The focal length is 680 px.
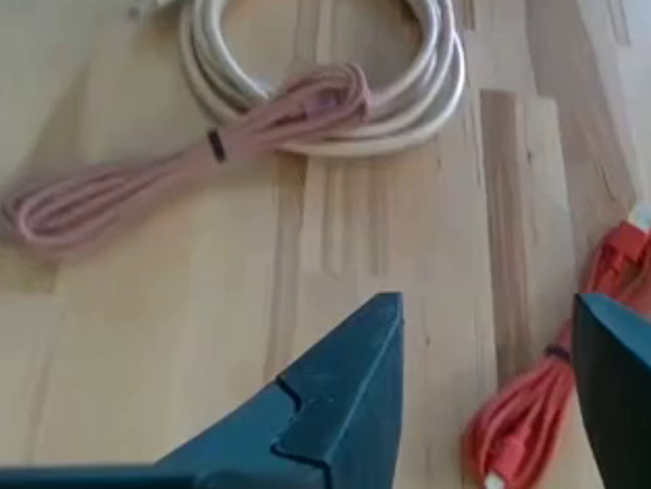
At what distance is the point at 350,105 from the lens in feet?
0.980

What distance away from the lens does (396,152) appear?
0.329 meters

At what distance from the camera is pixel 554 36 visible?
1.228 feet

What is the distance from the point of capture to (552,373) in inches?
10.84

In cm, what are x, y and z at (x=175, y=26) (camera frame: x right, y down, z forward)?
(-7.4, -11.0, 34.6)

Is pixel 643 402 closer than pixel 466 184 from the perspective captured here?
Yes

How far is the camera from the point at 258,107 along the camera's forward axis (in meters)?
0.301

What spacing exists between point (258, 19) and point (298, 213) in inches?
4.50

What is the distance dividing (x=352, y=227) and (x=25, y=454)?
150 millimetres

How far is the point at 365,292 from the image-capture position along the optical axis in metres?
0.297

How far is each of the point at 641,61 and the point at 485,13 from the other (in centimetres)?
9.9

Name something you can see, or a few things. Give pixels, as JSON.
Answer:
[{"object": "red cable", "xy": [556, 390]}]

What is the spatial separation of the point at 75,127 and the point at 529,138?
21.7cm

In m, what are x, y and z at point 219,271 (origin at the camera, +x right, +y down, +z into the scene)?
(-0.043, 0.011, 0.295)

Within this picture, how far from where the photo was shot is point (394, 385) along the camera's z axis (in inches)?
3.61

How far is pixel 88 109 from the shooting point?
0.320m

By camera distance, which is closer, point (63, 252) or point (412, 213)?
point (63, 252)

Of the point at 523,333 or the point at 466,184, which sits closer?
the point at 523,333
